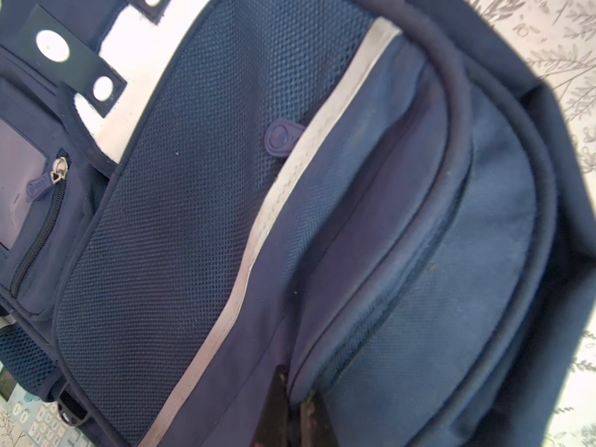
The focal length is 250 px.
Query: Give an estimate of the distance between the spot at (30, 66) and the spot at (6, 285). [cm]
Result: 15
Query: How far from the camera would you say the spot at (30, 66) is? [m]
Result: 0.17
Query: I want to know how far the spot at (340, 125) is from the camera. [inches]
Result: 3
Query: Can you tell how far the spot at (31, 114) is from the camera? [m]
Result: 0.18
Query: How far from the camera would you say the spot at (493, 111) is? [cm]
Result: 7
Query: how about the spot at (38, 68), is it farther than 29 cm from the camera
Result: No.
